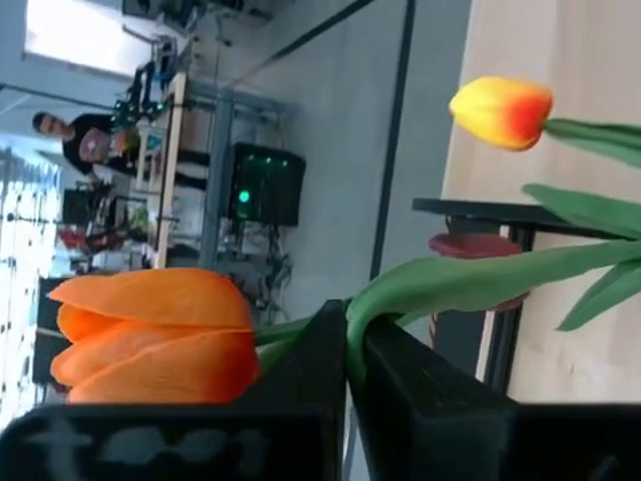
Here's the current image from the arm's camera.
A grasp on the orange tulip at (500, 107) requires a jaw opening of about 3.0 cm.
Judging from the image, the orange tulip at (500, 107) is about 4.4 cm long.
